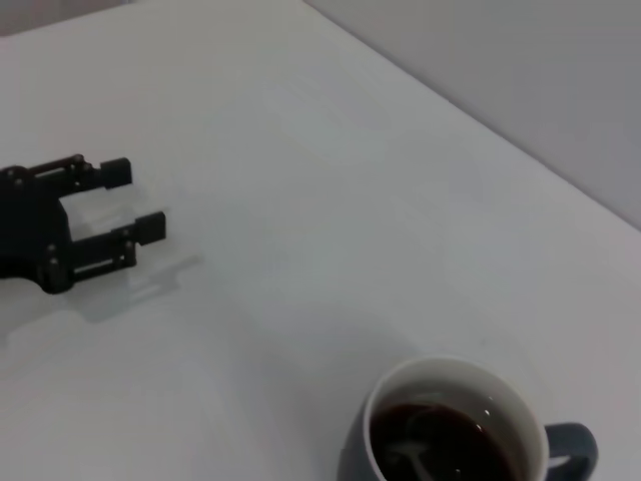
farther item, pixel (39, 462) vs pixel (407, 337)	Pixel (407, 337).
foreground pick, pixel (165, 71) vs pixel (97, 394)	Pixel (97, 394).
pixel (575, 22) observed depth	422mm.
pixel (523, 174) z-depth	507mm.
